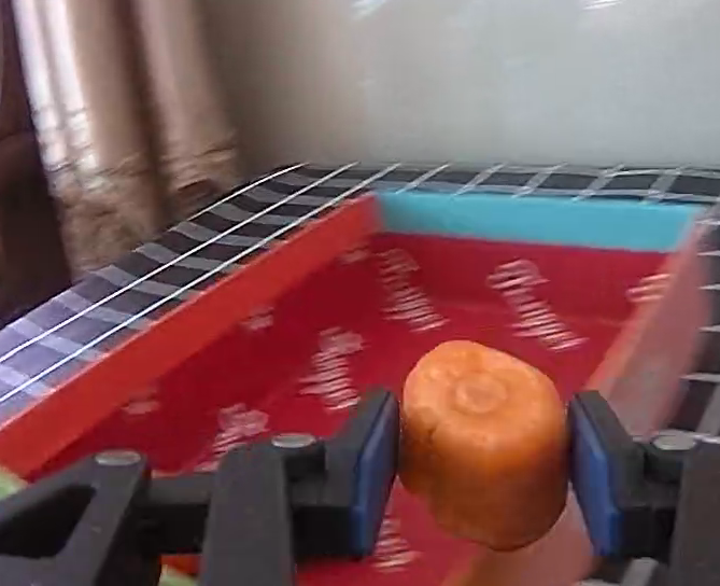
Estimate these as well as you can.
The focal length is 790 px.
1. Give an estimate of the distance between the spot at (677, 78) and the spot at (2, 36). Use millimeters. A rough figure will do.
663 millimetres
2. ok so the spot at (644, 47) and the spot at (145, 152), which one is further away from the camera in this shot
the spot at (145, 152)
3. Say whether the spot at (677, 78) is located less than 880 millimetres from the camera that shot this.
yes
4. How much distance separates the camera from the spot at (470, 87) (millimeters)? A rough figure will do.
609 millimetres
